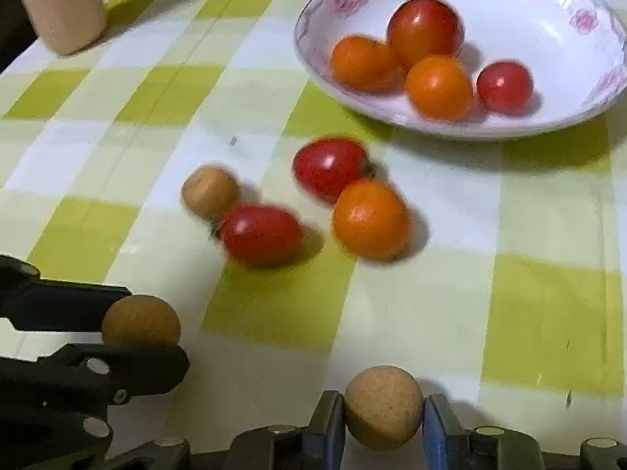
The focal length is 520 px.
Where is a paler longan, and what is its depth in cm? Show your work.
Pixel: (383, 407)
Edge pixels: (383, 366), (383, 450)
Size in the image = 450 − 366 = 84 px
Physical size ≈ 2.4 cm
Distance = focal length × physical size / size in the image = 520 × 2.4 / 84 = 14.9 cm
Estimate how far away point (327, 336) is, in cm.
19.9
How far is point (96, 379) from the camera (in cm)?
12.4
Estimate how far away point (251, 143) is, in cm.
25.6
